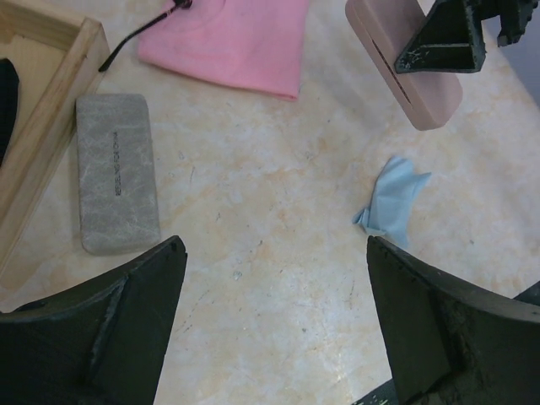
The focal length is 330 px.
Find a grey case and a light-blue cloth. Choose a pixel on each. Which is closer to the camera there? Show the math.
Grey case: at (116, 177), depth: about 30.7 cm
Light-blue cloth: at (398, 186), depth: about 42.1 cm
Compare the depths: 30.7 < 42.1
Closer to the camera: grey case
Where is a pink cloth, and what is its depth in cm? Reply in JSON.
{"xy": [245, 44], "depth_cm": 41.2}
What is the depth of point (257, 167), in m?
0.387
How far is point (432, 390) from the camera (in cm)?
8.7
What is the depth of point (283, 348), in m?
0.331
